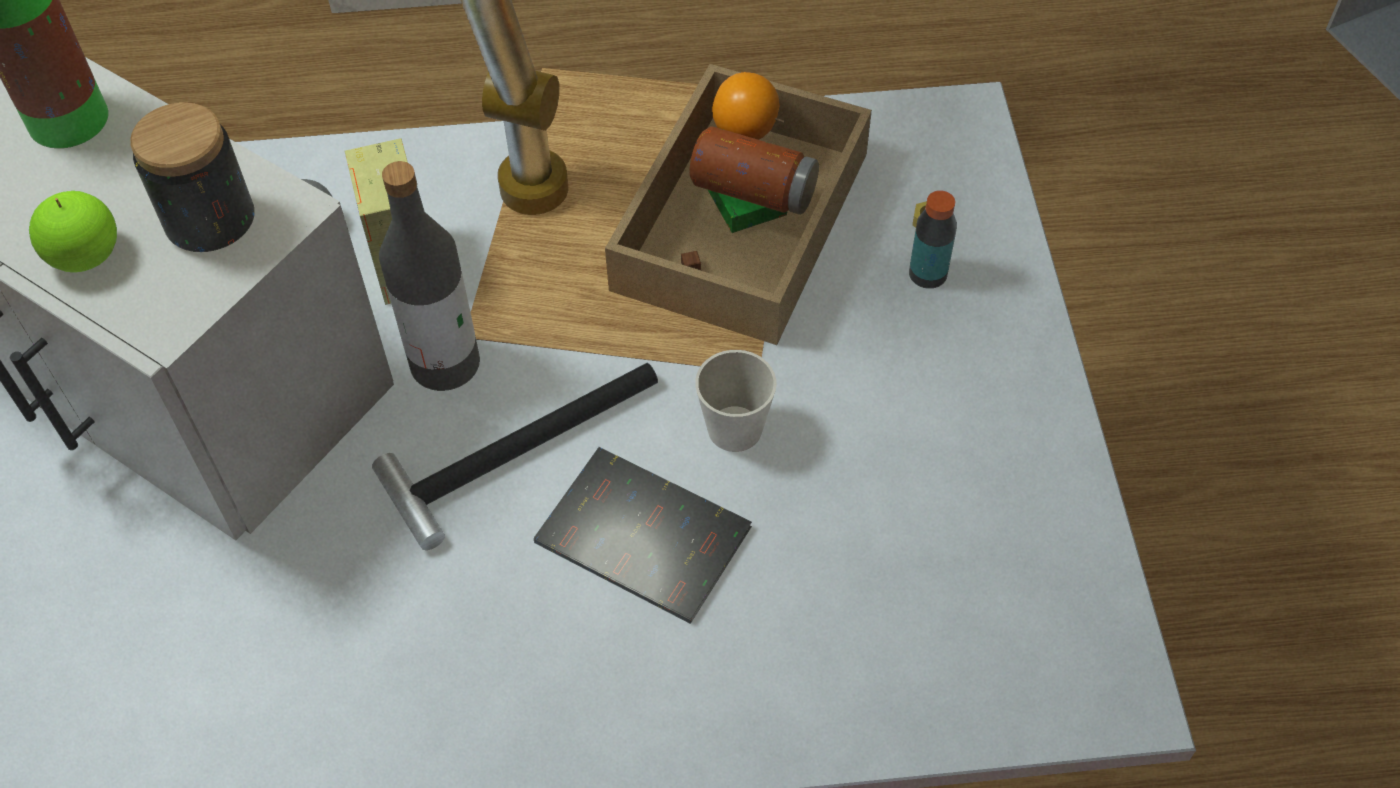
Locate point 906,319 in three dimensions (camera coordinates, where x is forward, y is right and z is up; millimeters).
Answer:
(1719, 227, 82)

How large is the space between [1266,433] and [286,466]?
163.3 centimetres

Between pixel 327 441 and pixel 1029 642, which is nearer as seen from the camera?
pixel 1029 642

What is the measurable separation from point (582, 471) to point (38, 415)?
585mm

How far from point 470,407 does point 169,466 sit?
12.27 inches

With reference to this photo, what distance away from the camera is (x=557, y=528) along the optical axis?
1.564m

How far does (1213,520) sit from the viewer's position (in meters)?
2.434

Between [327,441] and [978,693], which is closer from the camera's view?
[978,693]

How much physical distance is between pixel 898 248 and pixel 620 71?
4.435ft

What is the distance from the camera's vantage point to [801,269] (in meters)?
1.693

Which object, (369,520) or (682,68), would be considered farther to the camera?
(682,68)

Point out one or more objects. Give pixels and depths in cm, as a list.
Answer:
- hammer (496,454): 159.8 cm
- book (643,534): 155.9 cm

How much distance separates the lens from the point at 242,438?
148.2 cm

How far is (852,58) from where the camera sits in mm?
3007

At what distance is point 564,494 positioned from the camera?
1.586 meters

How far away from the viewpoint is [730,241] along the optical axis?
1777 mm

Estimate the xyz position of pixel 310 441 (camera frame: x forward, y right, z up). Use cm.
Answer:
(158.7, -39.5, -4.8)

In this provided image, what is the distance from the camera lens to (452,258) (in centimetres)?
153.0
